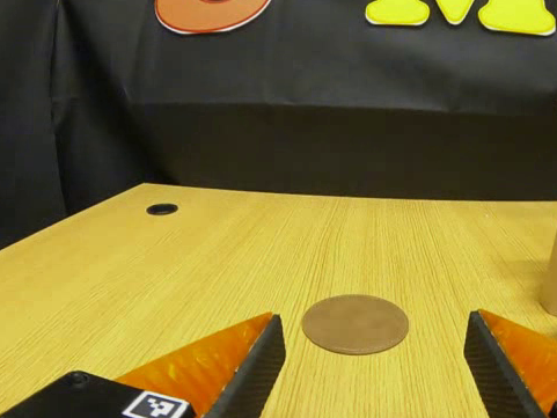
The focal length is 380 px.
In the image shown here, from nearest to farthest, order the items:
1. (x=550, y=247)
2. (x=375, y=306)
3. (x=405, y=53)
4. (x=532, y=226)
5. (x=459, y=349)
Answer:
(x=459, y=349) < (x=375, y=306) < (x=550, y=247) < (x=532, y=226) < (x=405, y=53)

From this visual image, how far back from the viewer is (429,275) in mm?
365

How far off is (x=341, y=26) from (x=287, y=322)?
523 millimetres

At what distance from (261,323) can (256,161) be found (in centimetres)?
53.8

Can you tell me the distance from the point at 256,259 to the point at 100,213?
1.026 feet

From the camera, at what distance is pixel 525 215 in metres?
0.51

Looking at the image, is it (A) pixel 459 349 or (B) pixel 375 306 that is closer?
(A) pixel 459 349

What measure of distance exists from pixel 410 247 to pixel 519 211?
26.5 cm

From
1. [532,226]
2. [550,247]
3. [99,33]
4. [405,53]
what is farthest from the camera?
[99,33]

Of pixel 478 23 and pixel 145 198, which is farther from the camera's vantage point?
pixel 145 198

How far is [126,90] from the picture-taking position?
64.4 cm

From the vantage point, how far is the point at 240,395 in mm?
104

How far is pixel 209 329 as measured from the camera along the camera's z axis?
0.962ft

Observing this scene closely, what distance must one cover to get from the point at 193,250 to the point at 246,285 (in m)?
0.11

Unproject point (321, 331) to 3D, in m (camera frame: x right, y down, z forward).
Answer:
(0.029, 0.113, 0.285)

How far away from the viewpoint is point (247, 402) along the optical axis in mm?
108

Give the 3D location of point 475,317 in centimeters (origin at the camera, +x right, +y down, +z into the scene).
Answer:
(7.6, 5.3, 12.9)

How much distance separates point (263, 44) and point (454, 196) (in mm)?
458

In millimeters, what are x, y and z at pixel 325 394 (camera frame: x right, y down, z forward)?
(22, 139, 217)

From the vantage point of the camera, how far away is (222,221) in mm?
543

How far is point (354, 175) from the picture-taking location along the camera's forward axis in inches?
24.88

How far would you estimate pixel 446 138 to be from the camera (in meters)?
0.56
